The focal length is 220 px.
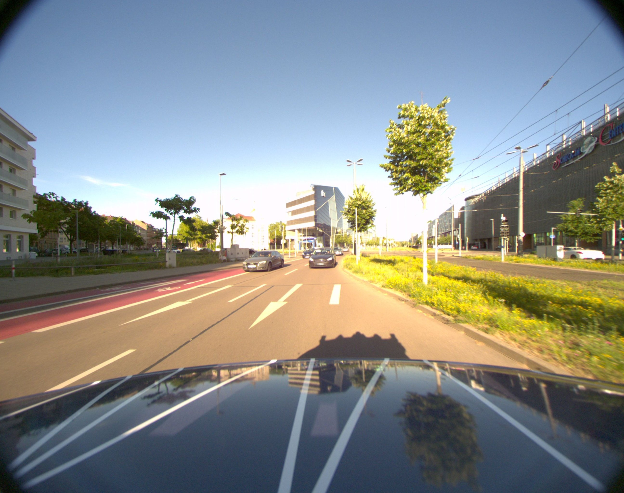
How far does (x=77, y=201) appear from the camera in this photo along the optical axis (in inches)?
1761

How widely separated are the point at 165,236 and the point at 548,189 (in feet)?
312

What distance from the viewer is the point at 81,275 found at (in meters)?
12.7

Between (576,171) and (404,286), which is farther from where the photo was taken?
(576,171)

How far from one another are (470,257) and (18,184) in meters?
57.1

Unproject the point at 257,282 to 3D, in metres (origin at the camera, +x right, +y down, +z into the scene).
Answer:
(-2.69, 1.65, 10.61)

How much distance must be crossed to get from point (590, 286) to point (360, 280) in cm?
901

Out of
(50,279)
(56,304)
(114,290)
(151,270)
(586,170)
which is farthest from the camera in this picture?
(586,170)

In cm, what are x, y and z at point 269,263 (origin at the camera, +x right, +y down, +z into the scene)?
(-286, 96, 1452)

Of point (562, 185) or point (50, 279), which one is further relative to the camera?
point (562, 185)

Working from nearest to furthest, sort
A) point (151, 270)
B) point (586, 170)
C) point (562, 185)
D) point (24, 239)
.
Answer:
point (151, 270)
point (24, 239)
point (586, 170)
point (562, 185)

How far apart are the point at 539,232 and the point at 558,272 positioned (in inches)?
2330

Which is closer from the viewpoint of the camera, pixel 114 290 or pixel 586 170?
pixel 114 290

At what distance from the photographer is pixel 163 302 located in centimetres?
728

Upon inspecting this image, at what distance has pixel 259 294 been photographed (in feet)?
26.4

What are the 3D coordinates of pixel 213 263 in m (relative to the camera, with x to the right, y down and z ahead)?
(-9.28, 1.36, 20.35)

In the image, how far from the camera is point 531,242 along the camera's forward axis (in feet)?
202

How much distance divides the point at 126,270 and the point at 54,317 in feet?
34.9

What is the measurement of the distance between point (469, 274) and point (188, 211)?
2120 cm

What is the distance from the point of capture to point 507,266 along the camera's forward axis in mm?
16986

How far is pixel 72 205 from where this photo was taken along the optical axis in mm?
44251

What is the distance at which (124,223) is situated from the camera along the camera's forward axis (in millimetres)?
79057

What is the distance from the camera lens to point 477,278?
33.9 ft
